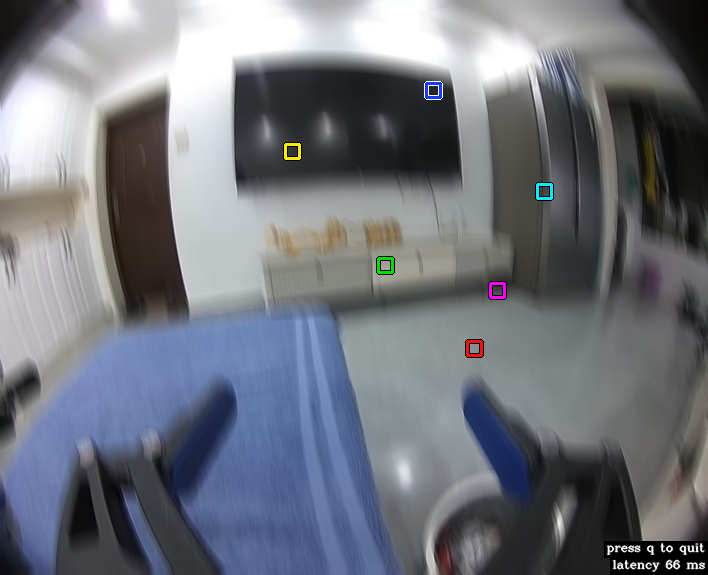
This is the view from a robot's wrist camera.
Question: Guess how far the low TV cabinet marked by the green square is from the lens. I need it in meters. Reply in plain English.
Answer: Looking through the camera, the low TV cabinet marked by the green square is about 1.6 m away.

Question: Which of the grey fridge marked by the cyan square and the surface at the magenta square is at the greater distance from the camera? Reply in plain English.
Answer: As for the grey fridge marked by the cyan square and the surface at the magenta square, the farther away is the surface at the magenta square.

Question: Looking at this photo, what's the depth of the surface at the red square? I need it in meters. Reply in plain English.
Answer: The camera sees the surface at the red square at a depth of 1.3 m.

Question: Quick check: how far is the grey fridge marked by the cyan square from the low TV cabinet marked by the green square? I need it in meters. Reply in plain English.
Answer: The distance from the grey fridge marked by the cyan square to the low TV cabinet marked by the green square is 1.3 m.

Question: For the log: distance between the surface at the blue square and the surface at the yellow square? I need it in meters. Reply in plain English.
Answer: A straight line from the surface at the blue square to the surface at the yellow square would be 1.1 m long.

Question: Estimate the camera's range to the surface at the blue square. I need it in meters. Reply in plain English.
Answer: In this image, the depth of the surface at the blue square is roughly 1.4 m.

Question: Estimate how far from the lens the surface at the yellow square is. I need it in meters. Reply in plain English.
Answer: The range from the camera to the surface at the yellow square is 1.4 m.

